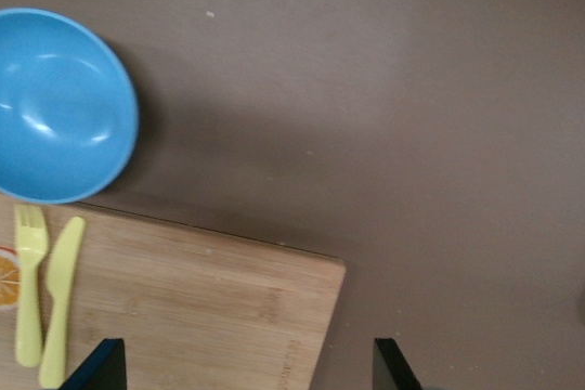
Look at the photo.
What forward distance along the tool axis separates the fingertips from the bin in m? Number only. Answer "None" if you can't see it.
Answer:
None
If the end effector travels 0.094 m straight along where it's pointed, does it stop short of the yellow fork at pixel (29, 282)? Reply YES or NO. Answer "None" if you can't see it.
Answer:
YES.
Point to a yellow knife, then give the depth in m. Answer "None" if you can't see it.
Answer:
(60, 299), 0.370 m
